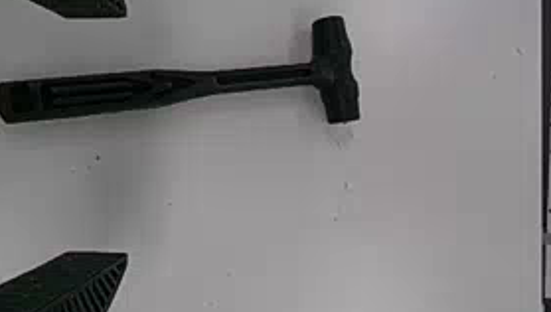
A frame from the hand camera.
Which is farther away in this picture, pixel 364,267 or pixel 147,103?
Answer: pixel 364,267
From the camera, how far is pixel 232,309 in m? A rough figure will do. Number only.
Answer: 0.26
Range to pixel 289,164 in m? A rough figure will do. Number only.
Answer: 0.28
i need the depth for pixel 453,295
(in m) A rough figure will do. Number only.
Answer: 0.34
